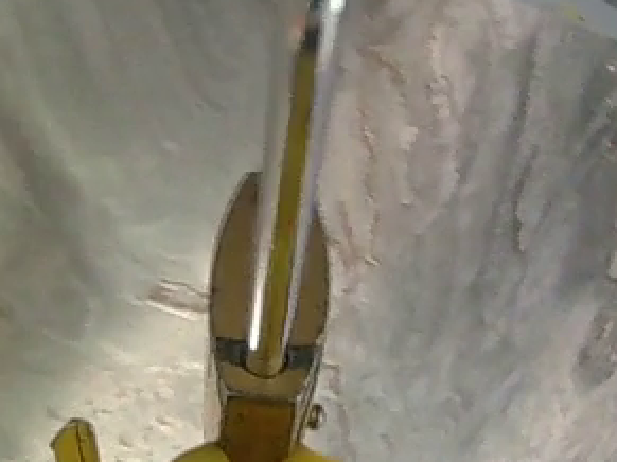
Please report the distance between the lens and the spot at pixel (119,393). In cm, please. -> 14.5 centimeters
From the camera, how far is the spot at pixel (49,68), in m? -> 0.100 meters
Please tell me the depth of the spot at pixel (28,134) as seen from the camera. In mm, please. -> 103 millimeters
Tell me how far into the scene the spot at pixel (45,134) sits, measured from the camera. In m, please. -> 0.105 meters
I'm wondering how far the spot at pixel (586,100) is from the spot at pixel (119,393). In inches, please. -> 6.0 inches
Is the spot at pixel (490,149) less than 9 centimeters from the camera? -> no
